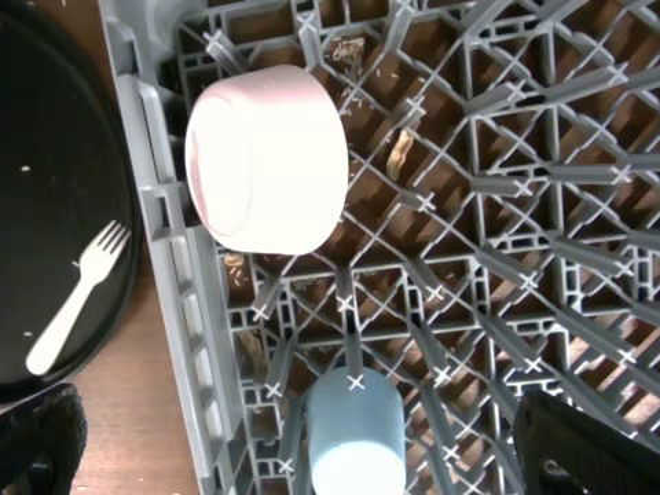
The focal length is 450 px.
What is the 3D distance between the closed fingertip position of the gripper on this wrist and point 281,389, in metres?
0.206

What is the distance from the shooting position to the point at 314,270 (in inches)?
13.73

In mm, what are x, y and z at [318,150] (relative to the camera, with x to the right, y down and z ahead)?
(-7, -52, 239)

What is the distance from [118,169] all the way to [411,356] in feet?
0.916

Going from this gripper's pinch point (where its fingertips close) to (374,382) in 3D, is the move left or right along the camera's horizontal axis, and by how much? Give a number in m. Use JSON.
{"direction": "right", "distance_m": 0.040}

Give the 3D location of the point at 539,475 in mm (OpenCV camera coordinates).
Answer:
(41, 44, 90)

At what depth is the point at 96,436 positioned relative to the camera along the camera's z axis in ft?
1.292

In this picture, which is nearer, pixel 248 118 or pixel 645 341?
pixel 248 118

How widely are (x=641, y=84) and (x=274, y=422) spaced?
1.187 ft

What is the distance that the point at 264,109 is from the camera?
0.759 feet

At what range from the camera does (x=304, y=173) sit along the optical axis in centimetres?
23.9

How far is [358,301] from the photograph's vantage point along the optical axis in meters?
0.353

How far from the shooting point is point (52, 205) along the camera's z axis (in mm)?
355

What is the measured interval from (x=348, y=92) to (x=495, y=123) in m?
0.106

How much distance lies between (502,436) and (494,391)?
0.043 m

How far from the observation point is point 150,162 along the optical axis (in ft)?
0.843

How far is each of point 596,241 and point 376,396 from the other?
195mm

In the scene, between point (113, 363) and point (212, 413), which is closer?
point (212, 413)

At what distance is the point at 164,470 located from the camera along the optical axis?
1.305ft

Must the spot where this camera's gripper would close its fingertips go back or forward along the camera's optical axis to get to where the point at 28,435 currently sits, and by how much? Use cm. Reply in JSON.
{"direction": "back", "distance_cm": 2.3}

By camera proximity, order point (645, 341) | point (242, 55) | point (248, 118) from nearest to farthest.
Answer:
point (248, 118)
point (242, 55)
point (645, 341)

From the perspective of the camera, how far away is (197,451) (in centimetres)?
28.2

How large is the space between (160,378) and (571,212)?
35.8cm

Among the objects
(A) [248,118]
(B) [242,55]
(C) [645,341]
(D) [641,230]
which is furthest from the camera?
(C) [645,341]

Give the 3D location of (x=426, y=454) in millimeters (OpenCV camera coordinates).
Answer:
(78, 167, 367)

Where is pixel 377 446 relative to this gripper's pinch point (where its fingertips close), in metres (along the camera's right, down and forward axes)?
(0.036, 0.086, 0.179)

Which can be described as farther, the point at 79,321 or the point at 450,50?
the point at 79,321
